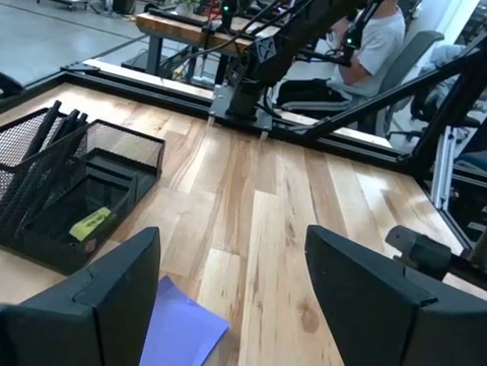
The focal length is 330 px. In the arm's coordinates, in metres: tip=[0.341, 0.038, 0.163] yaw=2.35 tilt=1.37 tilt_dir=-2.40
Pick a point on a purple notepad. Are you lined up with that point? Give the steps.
Purple notepad: at (188, 329)
Where the gripper would land if lowered vertically: below the image
Gap right in the image ≈ 0.010 m
Gap up in the image ≈ 0.091 m
Image right, in the arm's axes = (cos(yaw), sin(yaw)) = (cos(2.35), sin(2.35)) = (-0.703, 0.711)
Image up, in the arm's axes = (-sin(yaw), cos(yaw)) = (-0.711, -0.703)
Move = gap right × image right + gap up × image up = 0.010 × (-0.703, 0.711) + 0.091 × (-0.711, -0.703) = (-0.072, -0.057) m
Goal = tip + move = (0.341, 0.038) + (-0.072, -0.057) = (0.269, -0.019) m
Distance to move = √((-0.072)² + (-0.057)²) = 0.092 m
Lined up (within 0.02 m)? 0.092 ≥ 0.02, so no
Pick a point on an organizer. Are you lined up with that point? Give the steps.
Organizer: at (92, 173)
Where the gripper would land if lowered vertically: below the image
Gap right in the image ≈ -0.115 m
Gap up in the image ≈ 0.235 m
Image right, in the arm's axes = (cos(yaw), sin(yaw)) = (cos(2.35), sin(2.35)) = (-0.703, 0.711)
Image up, in the arm's axes = (-sin(yaw), cos(yaw)) = (-0.711, -0.703)
Move = gap right × image right + gap up × image up = -0.115 × (-0.703, 0.711) + 0.235 × (-0.711, -0.703) = (-0.086, -0.247) m
Goal = tip + move = (0.341, 0.038) + (-0.086, -0.247) = (0.255, -0.209) m
Distance to move = √((-0.086)² + (-0.247)²) = 0.262 m
Lined up (within 0.02 m)? 0.262 ≥ 0.02, so no
